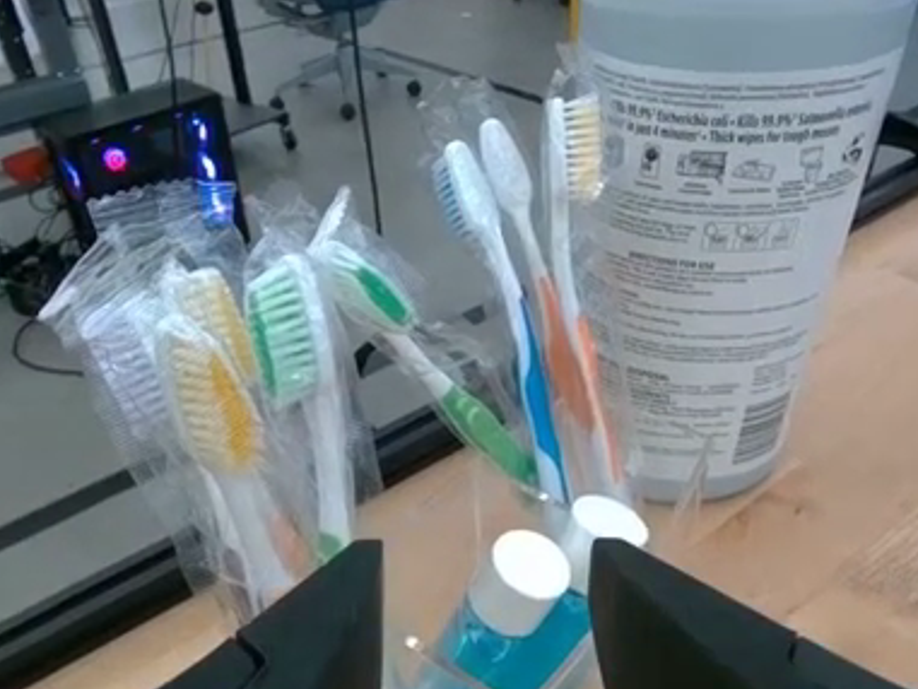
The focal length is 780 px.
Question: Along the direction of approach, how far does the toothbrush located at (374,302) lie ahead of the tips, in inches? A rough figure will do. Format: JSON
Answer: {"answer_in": 4}

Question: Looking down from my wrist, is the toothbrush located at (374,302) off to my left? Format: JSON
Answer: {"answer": true}

